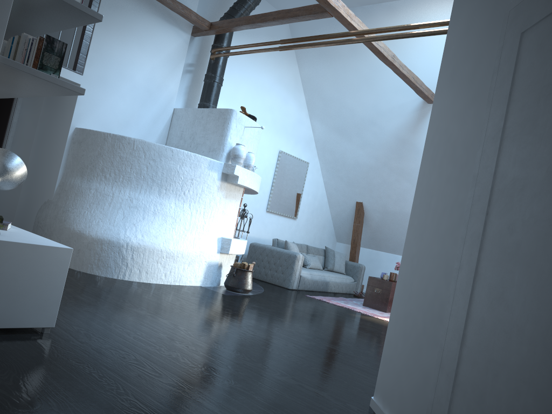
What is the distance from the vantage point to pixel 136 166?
18.5 feet

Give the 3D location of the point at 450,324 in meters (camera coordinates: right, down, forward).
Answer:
(0.74, 0.50, 2.02)

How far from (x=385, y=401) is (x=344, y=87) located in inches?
279

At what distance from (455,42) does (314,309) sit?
13.6 ft

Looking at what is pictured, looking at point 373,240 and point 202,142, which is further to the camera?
point 373,240

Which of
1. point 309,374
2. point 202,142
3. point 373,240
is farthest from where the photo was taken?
point 373,240

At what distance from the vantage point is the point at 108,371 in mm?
2374

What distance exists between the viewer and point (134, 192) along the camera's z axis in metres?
5.59

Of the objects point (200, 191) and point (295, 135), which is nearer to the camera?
point (200, 191)

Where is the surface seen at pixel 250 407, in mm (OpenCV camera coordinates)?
(-121, 970, 2310)

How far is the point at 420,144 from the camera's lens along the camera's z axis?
8447 millimetres

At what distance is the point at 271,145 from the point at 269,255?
6.99ft

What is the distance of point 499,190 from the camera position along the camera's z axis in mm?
1883

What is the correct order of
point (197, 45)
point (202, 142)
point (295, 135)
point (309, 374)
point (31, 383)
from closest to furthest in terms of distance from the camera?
1. point (31, 383)
2. point (309, 374)
3. point (202, 142)
4. point (197, 45)
5. point (295, 135)

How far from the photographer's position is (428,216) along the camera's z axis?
252 centimetres

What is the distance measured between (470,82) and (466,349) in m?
1.31

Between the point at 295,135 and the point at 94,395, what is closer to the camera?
the point at 94,395

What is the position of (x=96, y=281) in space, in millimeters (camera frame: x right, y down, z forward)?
(-1796, 741, 4776)

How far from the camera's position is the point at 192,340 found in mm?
3315

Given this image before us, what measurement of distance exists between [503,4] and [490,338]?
152cm

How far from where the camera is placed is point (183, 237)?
5.71m

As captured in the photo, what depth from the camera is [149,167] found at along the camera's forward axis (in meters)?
5.66

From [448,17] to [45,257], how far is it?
6586 millimetres
